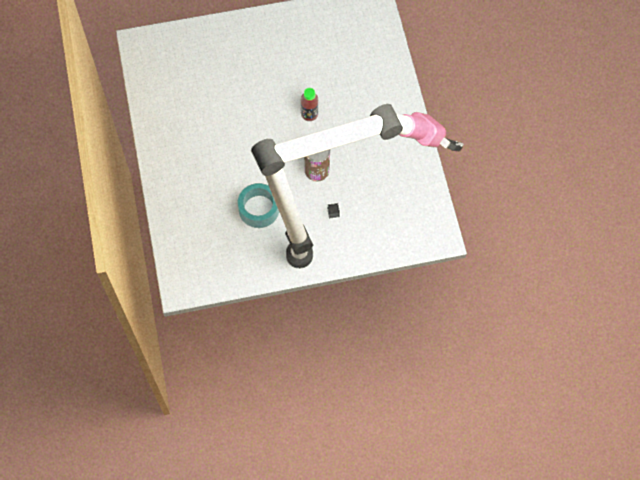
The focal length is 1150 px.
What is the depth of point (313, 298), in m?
3.81
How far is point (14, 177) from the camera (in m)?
3.98
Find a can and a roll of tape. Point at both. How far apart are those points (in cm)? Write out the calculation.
Can: pixel (317, 166), depth: about 290.2 cm
Roll of tape: pixel (250, 217), depth: about 289.5 cm
Gap across the image: about 21.2 cm
Depth gap = 290.2 - 289.5 = 0.7 cm
Straight-line distance = sqrt(gap across the image^2 + depth gap^2) = sqrt(21.2^2 + 0.7^2) = 21.2 cm
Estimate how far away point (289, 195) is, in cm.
251.3
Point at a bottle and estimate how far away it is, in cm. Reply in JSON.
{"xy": [309, 105], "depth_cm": 298.3}
